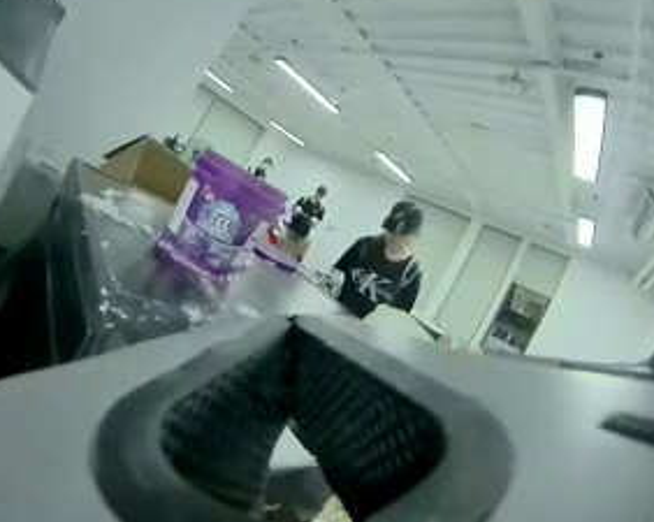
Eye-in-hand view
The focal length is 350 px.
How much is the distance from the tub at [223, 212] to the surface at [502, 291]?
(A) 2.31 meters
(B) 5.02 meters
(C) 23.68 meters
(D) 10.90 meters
B
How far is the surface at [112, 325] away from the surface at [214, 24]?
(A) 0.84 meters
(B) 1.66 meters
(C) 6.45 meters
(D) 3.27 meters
B
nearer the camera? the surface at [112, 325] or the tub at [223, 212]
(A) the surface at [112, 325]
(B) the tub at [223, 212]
A
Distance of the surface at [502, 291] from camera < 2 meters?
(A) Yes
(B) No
B
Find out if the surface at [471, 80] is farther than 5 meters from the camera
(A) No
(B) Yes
A
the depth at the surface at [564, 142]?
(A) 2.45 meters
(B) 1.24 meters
A
